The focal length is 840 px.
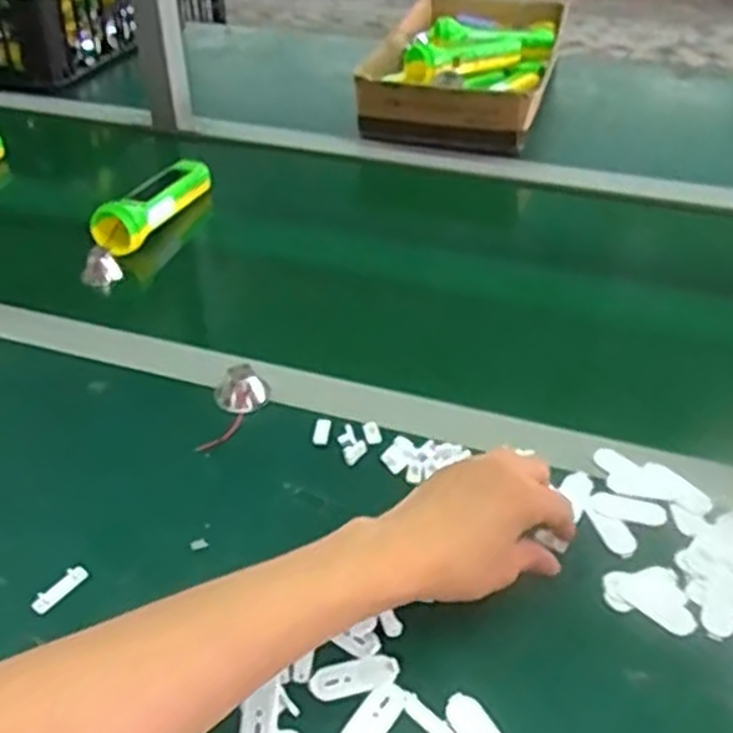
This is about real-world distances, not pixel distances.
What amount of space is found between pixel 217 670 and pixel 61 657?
0.071m

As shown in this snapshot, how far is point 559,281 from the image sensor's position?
3.455 feet

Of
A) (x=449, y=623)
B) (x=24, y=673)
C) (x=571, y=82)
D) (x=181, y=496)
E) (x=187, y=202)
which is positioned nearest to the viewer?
(x=24, y=673)

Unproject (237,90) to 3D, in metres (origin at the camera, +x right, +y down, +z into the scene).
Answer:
(-0.249, -0.532, 1.598)

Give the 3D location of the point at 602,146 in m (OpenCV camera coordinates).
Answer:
(0.329, -0.307, 1.165)

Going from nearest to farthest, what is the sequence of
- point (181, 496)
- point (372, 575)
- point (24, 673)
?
point (24, 673)
point (372, 575)
point (181, 496)

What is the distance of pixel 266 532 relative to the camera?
0.584 m

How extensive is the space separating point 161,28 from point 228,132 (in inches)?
6.18

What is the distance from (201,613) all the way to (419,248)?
0.796m

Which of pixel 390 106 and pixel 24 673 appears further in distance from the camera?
pixel 390 106

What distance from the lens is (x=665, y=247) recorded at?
99.6cm

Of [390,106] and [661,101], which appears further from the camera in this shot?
[661,101]

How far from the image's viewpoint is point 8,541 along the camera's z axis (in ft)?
1.884

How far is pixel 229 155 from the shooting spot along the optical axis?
46.28 inches

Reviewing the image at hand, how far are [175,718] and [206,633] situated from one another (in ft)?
0.127

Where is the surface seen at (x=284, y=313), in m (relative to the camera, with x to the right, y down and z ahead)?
(-0.123, -0.080, 1.258)

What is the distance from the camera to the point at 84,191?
1.362m

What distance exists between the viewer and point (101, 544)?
56.6cm

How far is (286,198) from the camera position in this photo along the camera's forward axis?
118.5 centimetres

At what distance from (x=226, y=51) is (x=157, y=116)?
0.429 metres

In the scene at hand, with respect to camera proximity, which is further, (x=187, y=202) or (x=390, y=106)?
(x=390, y=106)

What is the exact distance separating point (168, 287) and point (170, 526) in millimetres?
785

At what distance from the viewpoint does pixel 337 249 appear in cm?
119.3
